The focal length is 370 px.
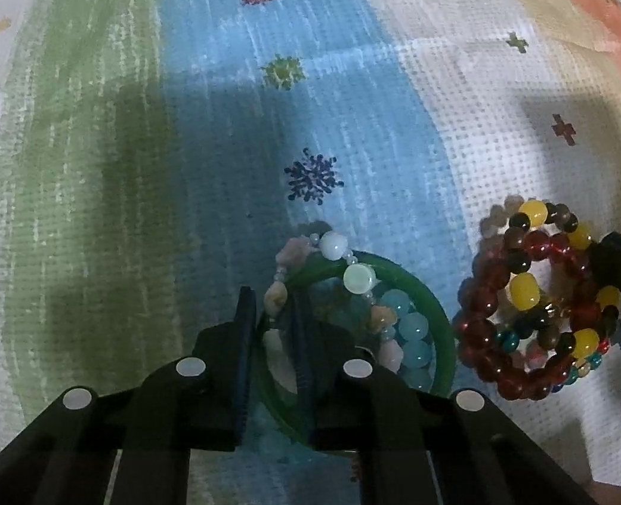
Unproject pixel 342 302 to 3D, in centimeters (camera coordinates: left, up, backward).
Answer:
(-1.1, -1.8, -13.0)

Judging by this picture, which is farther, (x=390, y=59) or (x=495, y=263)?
(x=390, y=59)

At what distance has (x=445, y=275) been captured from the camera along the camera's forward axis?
141 mm

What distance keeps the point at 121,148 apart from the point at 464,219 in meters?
0.154

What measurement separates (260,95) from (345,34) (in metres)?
0.058

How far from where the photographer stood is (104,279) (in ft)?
0.428

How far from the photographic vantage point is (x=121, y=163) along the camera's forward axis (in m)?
0.143

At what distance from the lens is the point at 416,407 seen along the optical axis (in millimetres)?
69

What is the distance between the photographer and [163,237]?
13.8 centimetres

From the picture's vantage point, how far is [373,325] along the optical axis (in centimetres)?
12.8

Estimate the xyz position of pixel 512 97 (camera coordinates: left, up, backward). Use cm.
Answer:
(-10.9, 7.7, -15.9)

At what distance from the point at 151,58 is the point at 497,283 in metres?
0.193

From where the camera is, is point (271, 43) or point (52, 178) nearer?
point (52, 178)

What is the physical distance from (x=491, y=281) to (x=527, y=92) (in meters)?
0.109

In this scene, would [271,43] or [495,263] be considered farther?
[271,43]

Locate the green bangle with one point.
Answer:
[436,323]

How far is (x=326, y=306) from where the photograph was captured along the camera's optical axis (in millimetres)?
128

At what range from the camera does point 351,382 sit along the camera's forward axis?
2.99 inches
